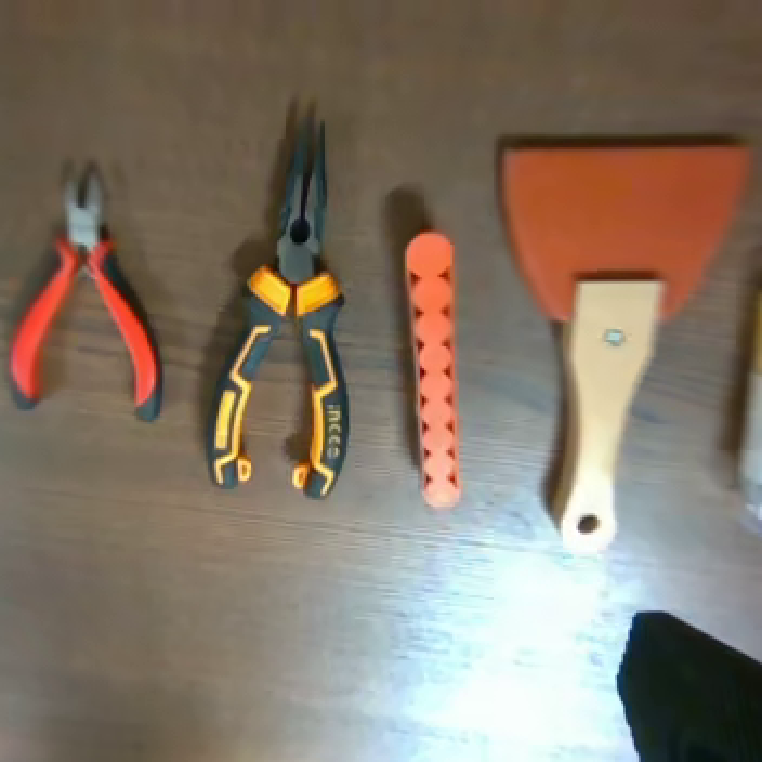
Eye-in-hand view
> If a line-scan sensor read this frame column by column starting from the left edge, which would it capture first, the orange-and-black pliers @ (293,291) or the red pliers @ (81,247)?
The red pliers.
> After the wrist spins the camera 180 degrees about its viewing axis, where does the tan handle appear, right or left?
Left.
> If a reach ended at the orange-and-black pliers @ (293,291) instead of the tan handle, which way must the arm go to fix it, left or right?
Right.
